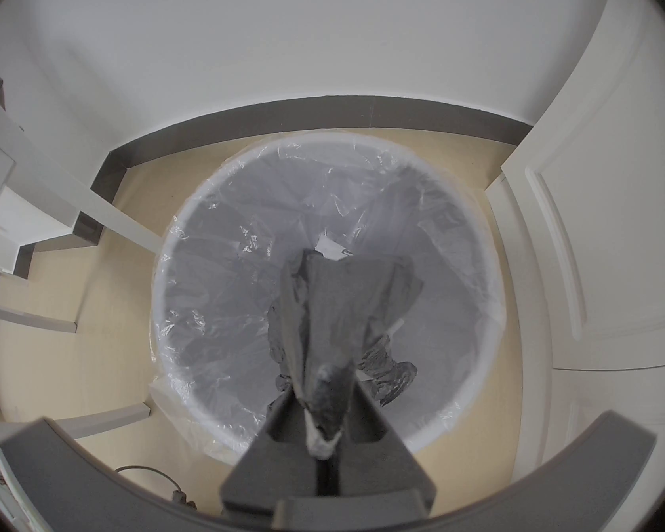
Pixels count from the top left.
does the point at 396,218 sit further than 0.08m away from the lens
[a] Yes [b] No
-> a
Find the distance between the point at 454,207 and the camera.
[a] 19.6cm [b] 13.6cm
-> b
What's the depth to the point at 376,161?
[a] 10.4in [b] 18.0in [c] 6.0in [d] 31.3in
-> c
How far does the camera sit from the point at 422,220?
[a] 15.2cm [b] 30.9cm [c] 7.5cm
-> a
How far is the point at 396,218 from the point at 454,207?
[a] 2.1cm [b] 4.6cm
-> b
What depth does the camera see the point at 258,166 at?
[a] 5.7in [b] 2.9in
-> a
